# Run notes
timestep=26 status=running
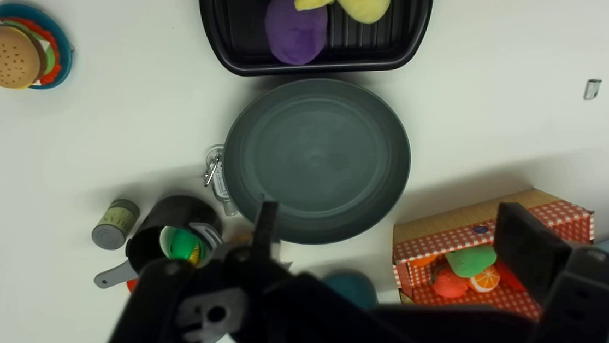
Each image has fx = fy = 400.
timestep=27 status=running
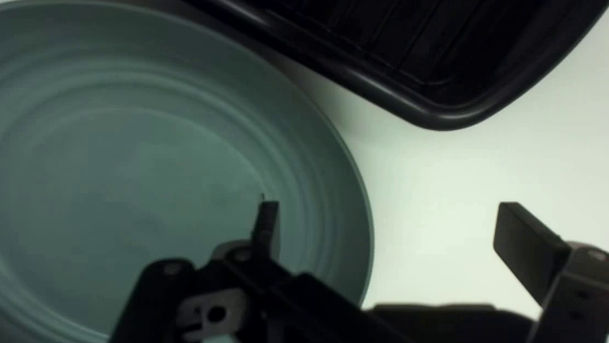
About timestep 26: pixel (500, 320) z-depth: 92 mm
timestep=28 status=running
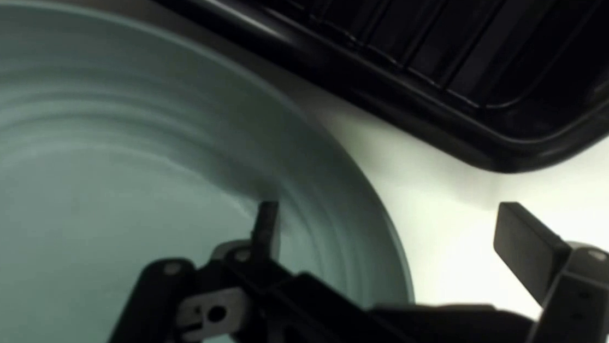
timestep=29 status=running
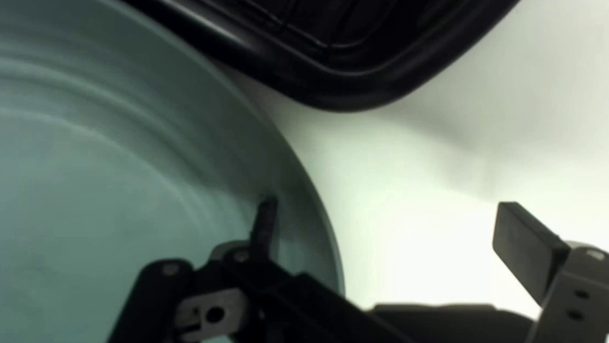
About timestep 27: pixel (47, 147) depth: 216 mm
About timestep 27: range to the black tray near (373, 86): 183 mm
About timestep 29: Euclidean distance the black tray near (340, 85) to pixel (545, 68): 90 mm
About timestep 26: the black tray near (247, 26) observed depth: 475 mm
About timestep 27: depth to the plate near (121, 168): 223 mm
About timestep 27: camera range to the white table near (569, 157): 232 mm
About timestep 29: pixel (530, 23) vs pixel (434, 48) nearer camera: pixel (434, 48)
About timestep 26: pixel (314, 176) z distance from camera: 581 mm
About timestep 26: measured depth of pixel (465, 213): 602 mm
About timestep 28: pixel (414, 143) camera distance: 162 mm
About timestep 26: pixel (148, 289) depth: 101 mm
